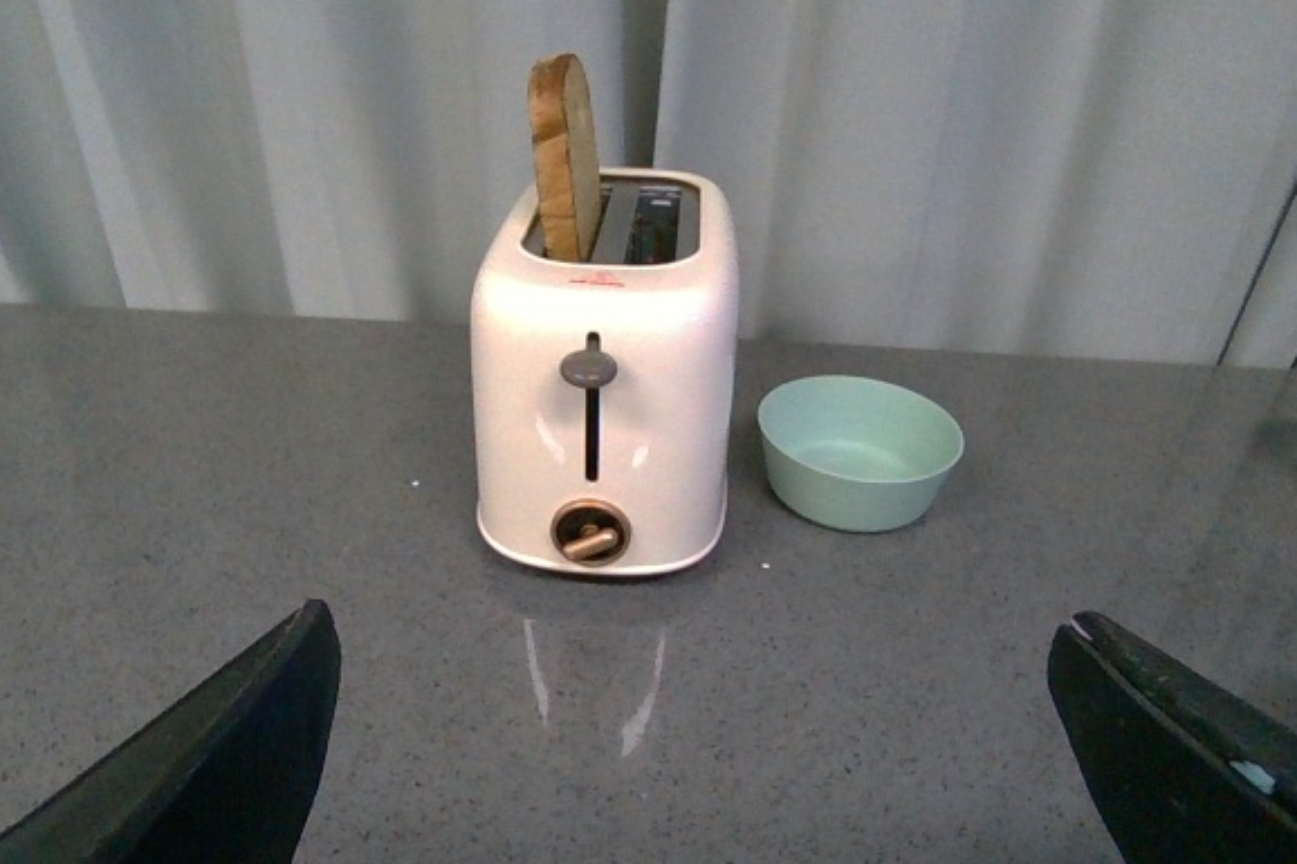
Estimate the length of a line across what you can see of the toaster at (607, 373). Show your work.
True size ~ 12.2 cm
Opposite edges: (472, 373), (732, 373)
Apparent size = 732 - 472 = 260 px
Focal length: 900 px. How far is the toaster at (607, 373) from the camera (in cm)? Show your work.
Distance = focal length * true size / apparent size = 900 * 12.2 / 260 = 42.2 cm
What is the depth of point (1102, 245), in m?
0.678
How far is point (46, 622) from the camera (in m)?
0.440
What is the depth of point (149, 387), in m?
0.653
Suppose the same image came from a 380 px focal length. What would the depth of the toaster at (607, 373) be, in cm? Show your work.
Distance = focal length * true size / apparent size = 380 * 12.2 / 260 = 17.8 cm
